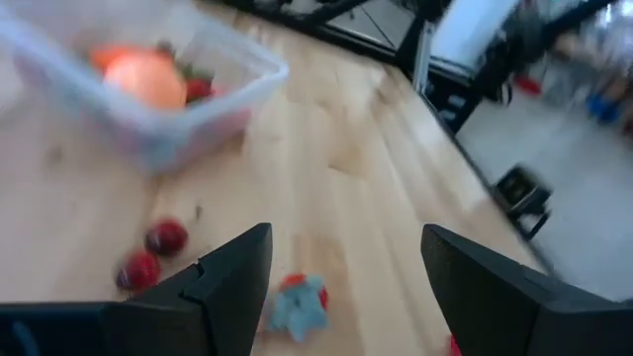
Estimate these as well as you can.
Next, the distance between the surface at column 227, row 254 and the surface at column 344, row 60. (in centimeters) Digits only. 68.0
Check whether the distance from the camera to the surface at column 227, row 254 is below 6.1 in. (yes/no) Yes
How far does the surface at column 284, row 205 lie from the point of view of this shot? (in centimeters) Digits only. 29.1
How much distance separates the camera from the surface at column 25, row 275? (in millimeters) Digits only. 166
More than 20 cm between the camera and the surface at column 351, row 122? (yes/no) Yes
